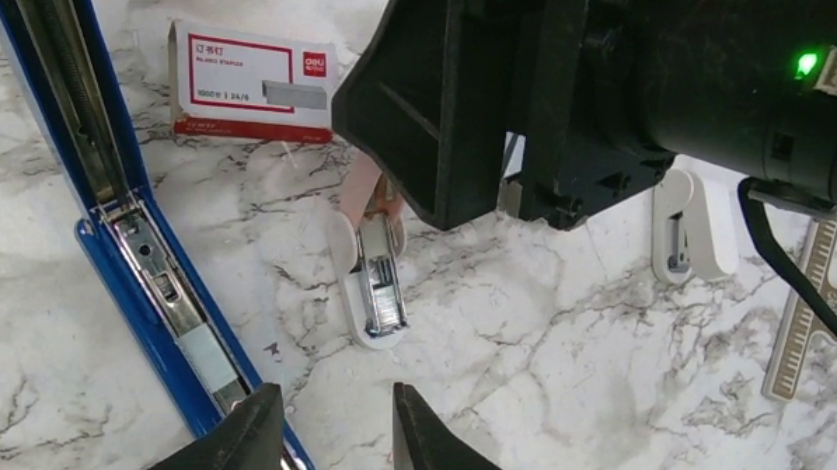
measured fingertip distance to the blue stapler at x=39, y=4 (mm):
119
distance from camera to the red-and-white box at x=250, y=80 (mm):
245
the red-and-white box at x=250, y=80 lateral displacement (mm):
left: 38
